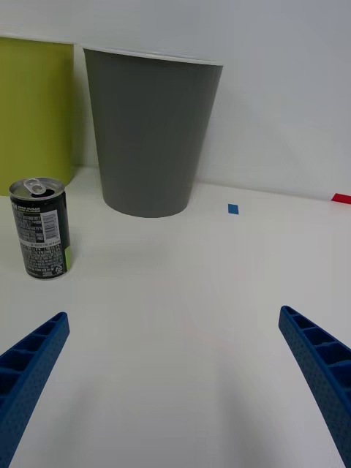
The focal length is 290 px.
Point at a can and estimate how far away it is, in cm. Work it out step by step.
Pixel: (39, 227)
Edges: (35, 177), (46, 278)
Size in pixels = sqrt((46 - 35)**2 + (278 - 177)**2) = 102 px
Actual size ~ 11.0 cm
Depth = focal length * actual size / size in pixels = 290 * 11.0 / 102 = 31.3 cm
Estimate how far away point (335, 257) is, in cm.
43.5
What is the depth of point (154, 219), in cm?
46.7
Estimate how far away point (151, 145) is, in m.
0.397
